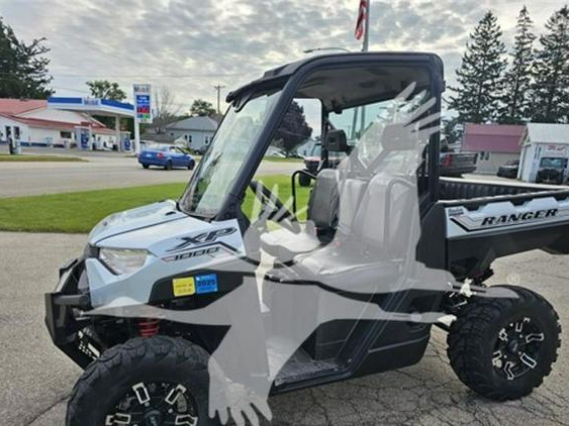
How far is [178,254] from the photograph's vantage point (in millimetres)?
2124

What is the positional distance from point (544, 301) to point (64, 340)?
3.17m

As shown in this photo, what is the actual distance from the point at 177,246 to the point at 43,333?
2.48 metres

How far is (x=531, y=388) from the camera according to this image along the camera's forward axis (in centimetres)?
285

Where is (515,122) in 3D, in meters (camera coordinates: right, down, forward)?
(30.01, -11.73, 51.31)

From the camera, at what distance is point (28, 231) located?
767cm

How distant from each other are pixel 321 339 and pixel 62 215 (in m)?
8.07

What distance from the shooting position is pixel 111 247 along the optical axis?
2240 mm

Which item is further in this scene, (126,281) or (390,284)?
(390,284)

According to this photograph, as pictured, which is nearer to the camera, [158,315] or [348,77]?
[158,315]

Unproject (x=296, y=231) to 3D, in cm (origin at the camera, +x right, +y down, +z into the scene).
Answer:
(11, 16, 355)

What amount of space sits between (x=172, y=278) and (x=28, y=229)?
23.1 feet

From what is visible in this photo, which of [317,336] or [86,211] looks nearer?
[317,336]

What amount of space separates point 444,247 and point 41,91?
2864 inches

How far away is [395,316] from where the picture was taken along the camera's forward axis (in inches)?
99.5

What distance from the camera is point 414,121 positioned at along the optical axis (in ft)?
8.85

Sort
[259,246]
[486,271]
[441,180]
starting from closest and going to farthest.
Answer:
[259,246]
[486,271]
[441,180]

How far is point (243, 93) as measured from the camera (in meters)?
2.79

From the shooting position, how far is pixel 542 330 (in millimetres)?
2846

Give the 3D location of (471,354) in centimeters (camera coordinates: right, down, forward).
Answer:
(128, 97, 271)

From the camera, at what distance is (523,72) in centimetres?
5115

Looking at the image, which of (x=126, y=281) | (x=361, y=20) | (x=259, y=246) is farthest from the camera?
(x=361, y=20)

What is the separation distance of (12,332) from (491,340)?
159 inches
